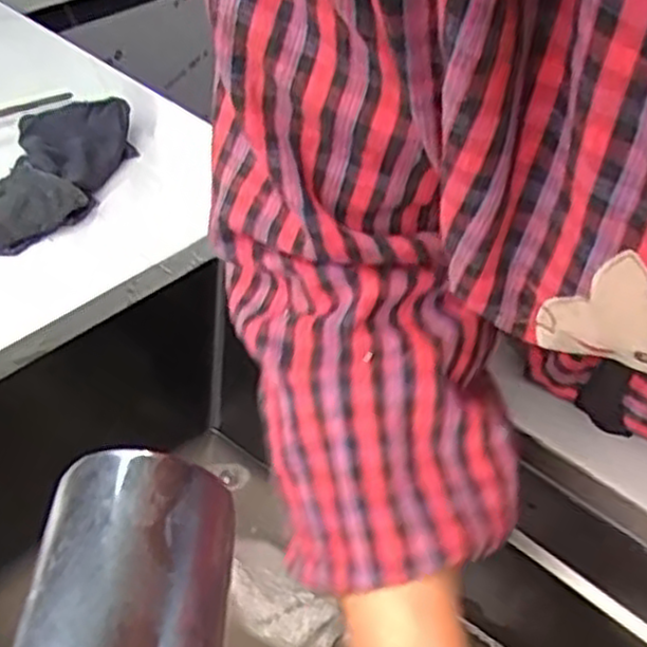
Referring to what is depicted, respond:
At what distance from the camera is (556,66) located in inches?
10.20

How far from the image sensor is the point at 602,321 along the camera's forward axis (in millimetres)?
302

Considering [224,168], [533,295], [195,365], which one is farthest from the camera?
[195,365]

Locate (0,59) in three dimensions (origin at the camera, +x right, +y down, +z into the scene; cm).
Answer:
(-47.5, -38.5, 118.6)

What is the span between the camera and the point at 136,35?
3.648ft

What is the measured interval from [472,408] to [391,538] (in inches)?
2.74

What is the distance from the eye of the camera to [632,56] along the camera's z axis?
0.225 m

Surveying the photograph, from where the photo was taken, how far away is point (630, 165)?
24.8cm

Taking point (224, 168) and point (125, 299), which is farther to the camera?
point (125, 299)

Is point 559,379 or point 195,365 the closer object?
point 559,379

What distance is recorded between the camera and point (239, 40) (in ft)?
0.991

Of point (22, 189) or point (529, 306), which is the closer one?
point (529, 306)

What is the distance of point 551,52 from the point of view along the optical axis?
0.844 ft

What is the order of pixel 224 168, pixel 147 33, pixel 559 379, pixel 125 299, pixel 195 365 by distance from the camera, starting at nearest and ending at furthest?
pixel 224 168
pixel 559 379
pixel 125 299
pixel 195 365
pixel 147 33

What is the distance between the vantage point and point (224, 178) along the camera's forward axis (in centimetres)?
36.6

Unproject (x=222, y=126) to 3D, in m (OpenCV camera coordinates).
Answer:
(-0.045, -0.085, 0.364)

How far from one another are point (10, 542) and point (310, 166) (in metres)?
0.375

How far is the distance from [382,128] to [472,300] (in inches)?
2.89

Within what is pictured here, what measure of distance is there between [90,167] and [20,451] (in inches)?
9.18

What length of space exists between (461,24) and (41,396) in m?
0.378

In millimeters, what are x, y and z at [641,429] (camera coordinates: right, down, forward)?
(166, 58, 444)

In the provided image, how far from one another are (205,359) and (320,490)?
303 millimetres

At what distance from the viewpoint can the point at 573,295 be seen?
0.982 feet
